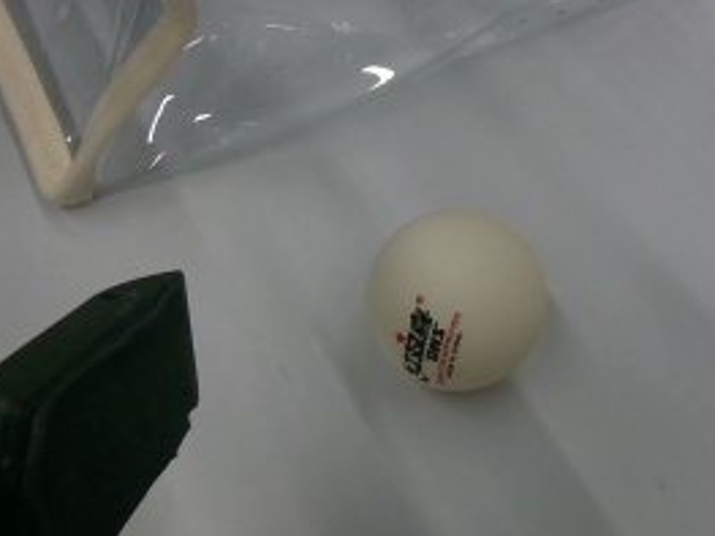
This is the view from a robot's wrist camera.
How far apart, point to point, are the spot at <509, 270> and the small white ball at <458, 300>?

Looks like 12 millimetres.

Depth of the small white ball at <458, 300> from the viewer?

It's roughly 112 millimetres from the lens.

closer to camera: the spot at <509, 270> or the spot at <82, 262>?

The spot at <509, 270>, it seems.

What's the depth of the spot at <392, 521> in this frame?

Looks like 127 millimetres.

